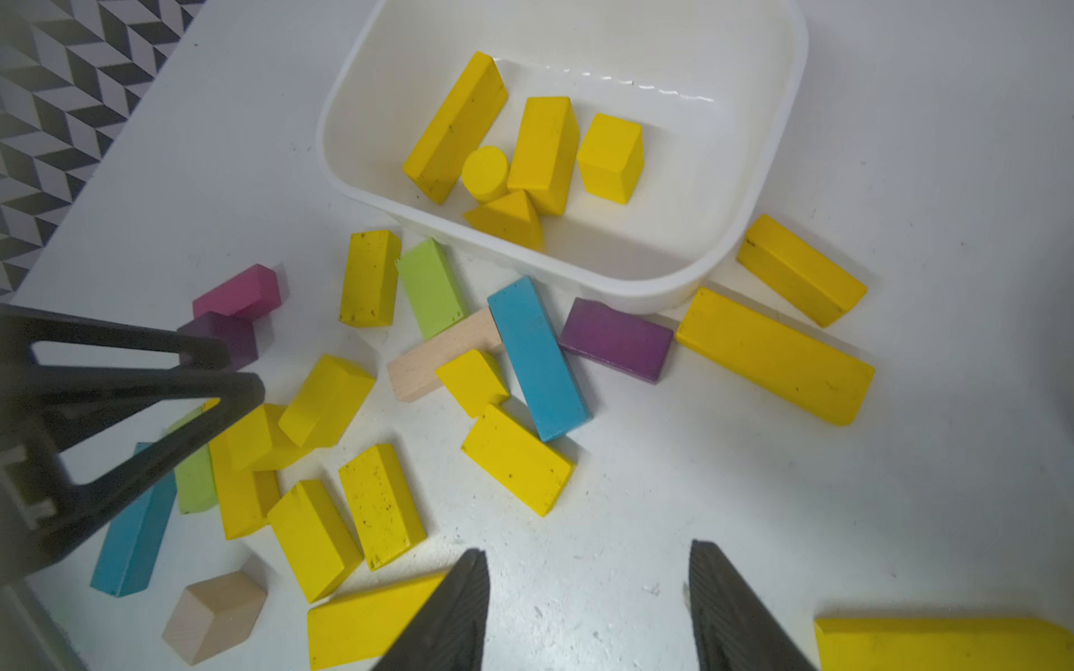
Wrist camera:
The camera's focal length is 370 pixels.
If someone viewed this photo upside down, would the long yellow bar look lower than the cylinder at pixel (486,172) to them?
No.
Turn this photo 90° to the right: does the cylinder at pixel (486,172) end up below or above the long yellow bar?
Above.
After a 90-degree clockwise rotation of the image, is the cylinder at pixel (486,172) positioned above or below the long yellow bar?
Above.
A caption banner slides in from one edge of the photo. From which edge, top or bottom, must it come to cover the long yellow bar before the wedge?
Bottom.
